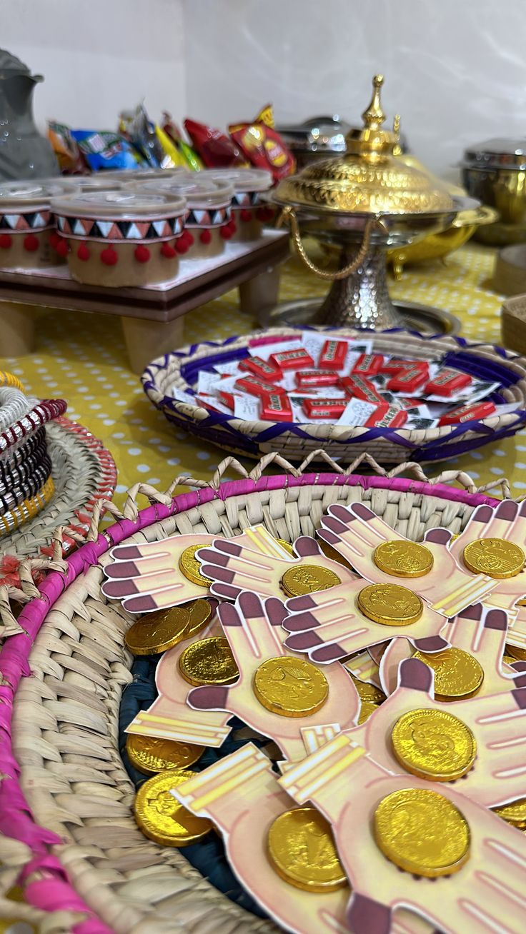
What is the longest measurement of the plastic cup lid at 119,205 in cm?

10.5

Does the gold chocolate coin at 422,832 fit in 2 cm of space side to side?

No

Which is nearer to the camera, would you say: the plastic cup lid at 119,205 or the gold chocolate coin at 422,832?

gold chocolate coin

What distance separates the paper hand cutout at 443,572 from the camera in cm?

49.3

